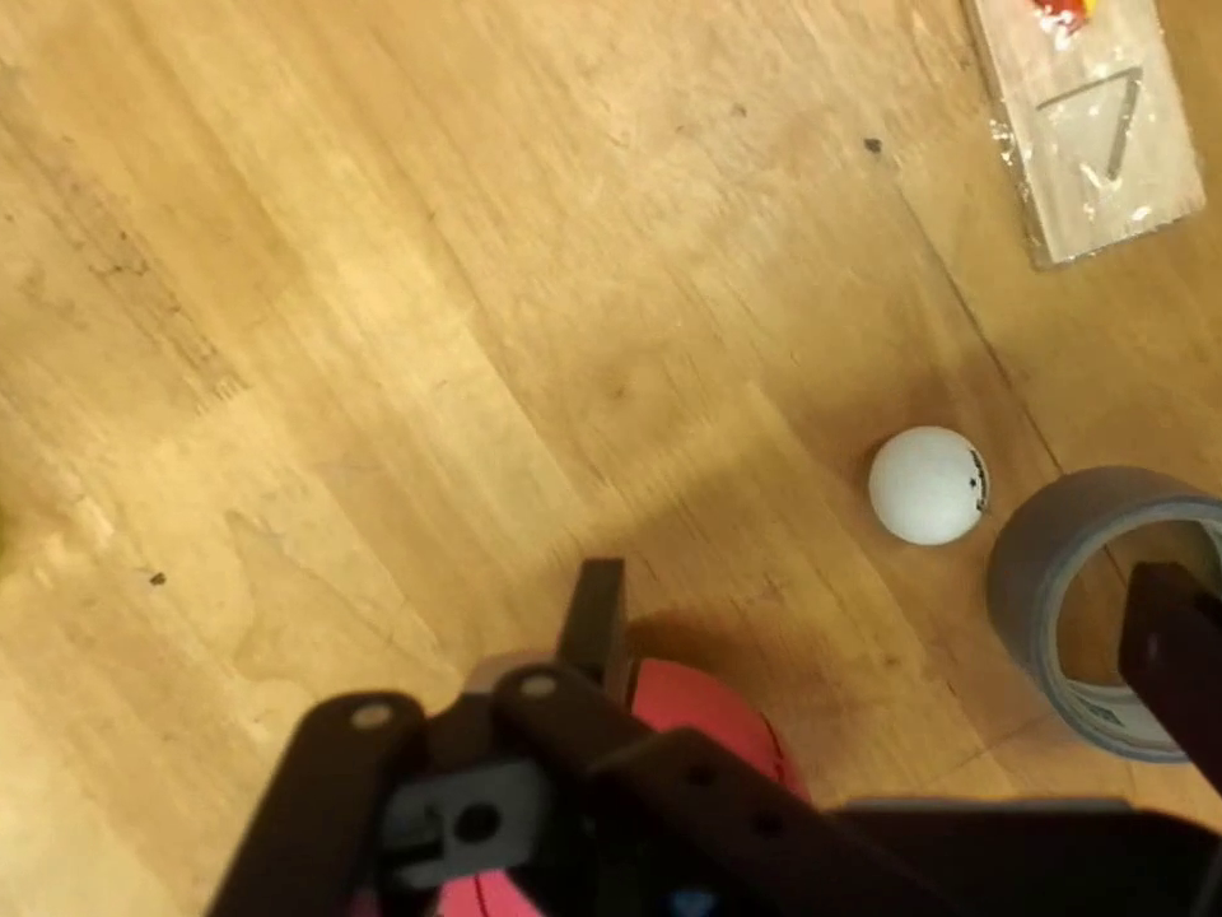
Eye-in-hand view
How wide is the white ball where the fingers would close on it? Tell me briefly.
Approximately 40mm.
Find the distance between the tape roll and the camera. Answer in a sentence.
The camera is 310mm from the tape roll.
